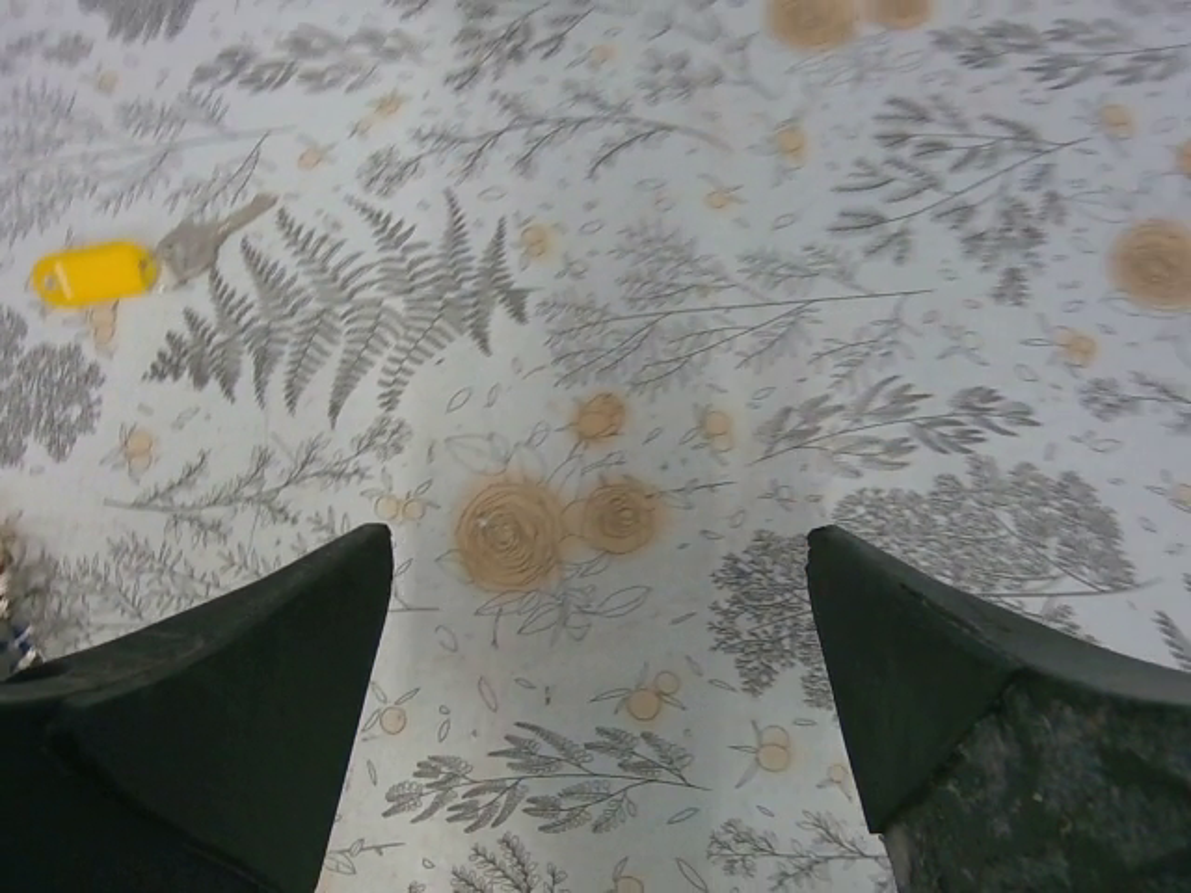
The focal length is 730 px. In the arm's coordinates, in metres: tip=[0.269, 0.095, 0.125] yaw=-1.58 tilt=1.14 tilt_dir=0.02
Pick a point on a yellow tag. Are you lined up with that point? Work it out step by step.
Yellow tag: at (97, 274)
Going straight down, the gripper lands at: (618, 592)
Error right in the picture ≈ -0.210 m
Error up in the picture ≈ 0.126 m
Picture right, in the arm's axes = (cos(yaw), sin(yaw)) = (cos(-1.58), sin(-1.58)) = (-0.009, -1.000)
Picture up, in the arm's axes = (-sin(yaw), cos(yaw)) = (1.000, -0.009)
Move = error right × picture right + error up × picture up = -0.210 × (-0.009, -1.000) + 0.126 × (1.000, -0.009) = (0.128, 0.209) m
New position = tip + move = (0.269, 0.095) + (0.128, 0.209) = (0.397, 0.304) m
Length of the move = √(0.128² + 0.209²) = 0.245 m
Lined up (within 0.02 m)? 0.245 ≥ 0.02, so no
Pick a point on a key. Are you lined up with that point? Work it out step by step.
Key: at (188, 250)
Going straight down, the gripper lands at: (618, 592)
Error right in the picture ≈ -0.179 m
Error up in the picture ≈ 0.140 m
Picture right, in the arm's axes = (cos(yaw), sin(yaw)) = (cos(-1.58), sin(-1.58)) = (-0.009, -1.000)
Picture up, in the arm's axes = (-sin(yaw), cos(yaw)) = (1.000, -0.009)
Move = error right × picture right + error up × picture up = -0.179 × (-0.009, -1.000) + 0.140 × (1.000, -0.009) = (0.142, 0.178) m
New position = tip + move = (0.269, 0.095) + (0.142, 0.178) = (0.411, 0.273) m
Length of the move = √(0.142² + 0.178²) = 0.228 m
Lined up (within 0.02 m)? 0.228 ≥ 0.02, so no
